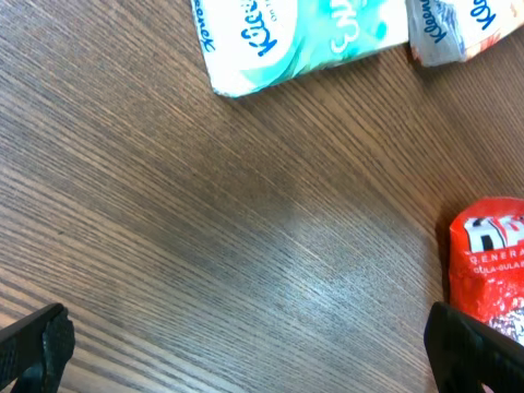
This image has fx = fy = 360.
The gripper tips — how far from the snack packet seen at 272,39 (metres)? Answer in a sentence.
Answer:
The distance separating the snack packet seen at 272,39 from the fingertips is 0.084 metres.
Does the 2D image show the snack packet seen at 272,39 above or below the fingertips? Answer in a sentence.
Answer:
In the 2D image, the snack packet seen at 272,39 is above the fingertips.
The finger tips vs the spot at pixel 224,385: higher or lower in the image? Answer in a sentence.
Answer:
In the image, the finger tips appear higher than the spot at pixel 224,385.
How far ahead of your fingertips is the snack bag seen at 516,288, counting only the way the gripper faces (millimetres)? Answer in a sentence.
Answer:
The axial distance from the jaws to the snack bag seen at 516,288 is 71 millimetres.
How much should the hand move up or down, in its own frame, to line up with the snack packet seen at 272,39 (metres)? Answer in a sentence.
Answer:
For the arm to point straight at the snack packet seen at 272,39, its up/down shift in the tool frame is 0.068 metres up.
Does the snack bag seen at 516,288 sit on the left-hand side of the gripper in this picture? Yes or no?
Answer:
no
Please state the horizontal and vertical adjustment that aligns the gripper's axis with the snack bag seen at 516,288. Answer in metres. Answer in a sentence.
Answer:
Aligning the claw with the snack bag seen at 516,288 in the gripper frame takes 0.138 metres right and 0.050 metres down.
